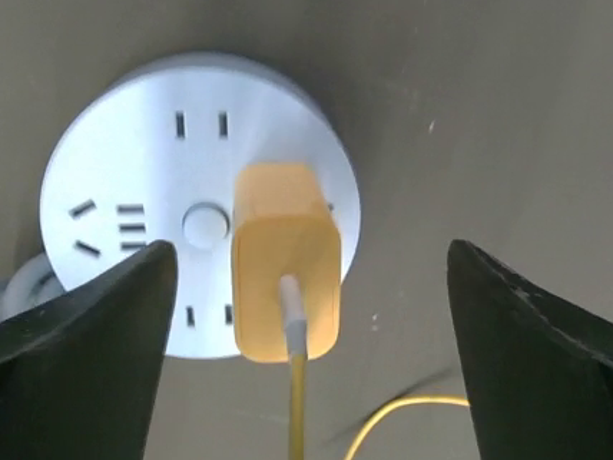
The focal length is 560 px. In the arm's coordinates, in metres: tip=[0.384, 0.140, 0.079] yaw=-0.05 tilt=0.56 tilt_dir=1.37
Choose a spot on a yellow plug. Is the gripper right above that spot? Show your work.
Yellow plug: at (287, 235)
Going straight down, the gripper lands at: (312, 251)
Gap right in the image ≈ -0.006 m
Gap up in the image ≈ 0.009 m
Image right, in the arm's axes = (cos(yaw), sin(yaw)) = (cos(-0.05), sin(-0.05)) = (0.999, -0.050)
Image up, in the arm's axes = (-sin(yaw), cos(yaw)) = (0.050, 0.999)
Move = gap right * image right + gap up * image up = -0.006 * (0.999, -0.050) + 0.009 * (0.050, 0.999) = (-0.006, 0.009) m
Target = tip + move = (0.384, 0.140) + (-0.006, 0.009) = (0.378, 0.149) m
Length of the move = sqrt((-0.006)^2 + 0.009^2) = 0.011 m
Lined up (within 0.02 m)? 0.011 < 0.02, so yes
